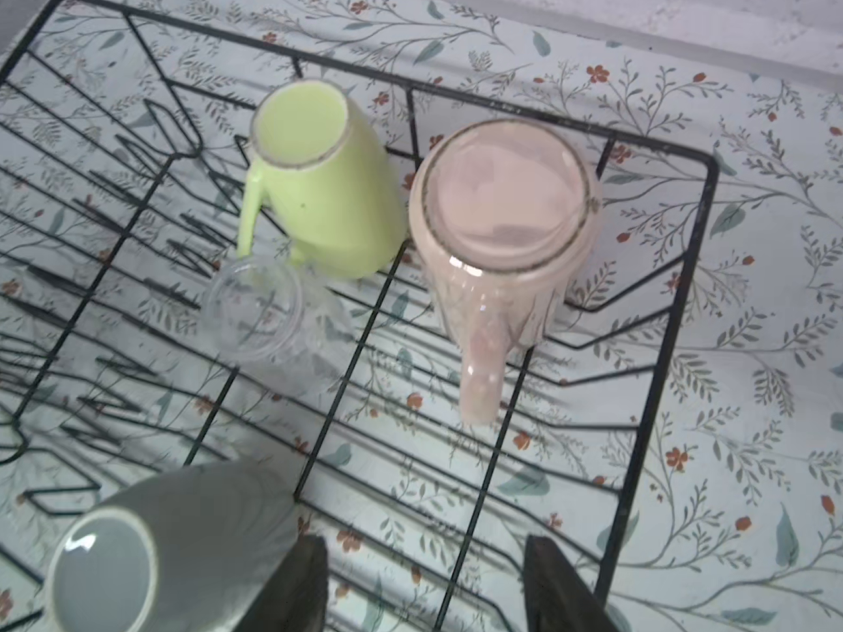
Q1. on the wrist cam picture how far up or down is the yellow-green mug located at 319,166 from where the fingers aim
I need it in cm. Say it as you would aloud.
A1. Up five centimetres

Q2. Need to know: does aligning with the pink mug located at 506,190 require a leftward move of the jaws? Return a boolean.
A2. False

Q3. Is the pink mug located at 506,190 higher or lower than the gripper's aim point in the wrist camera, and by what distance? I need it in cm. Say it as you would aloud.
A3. Up five centimetres

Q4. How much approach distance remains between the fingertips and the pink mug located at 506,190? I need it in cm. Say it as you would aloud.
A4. Thirteen centimetres

